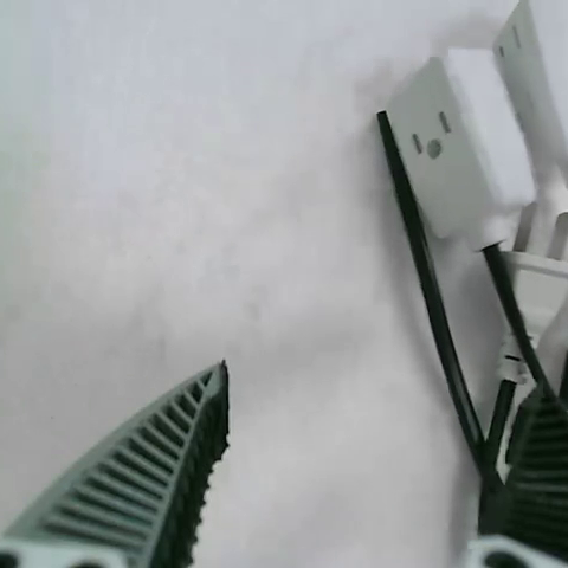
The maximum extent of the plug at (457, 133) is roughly 0.051 meters.
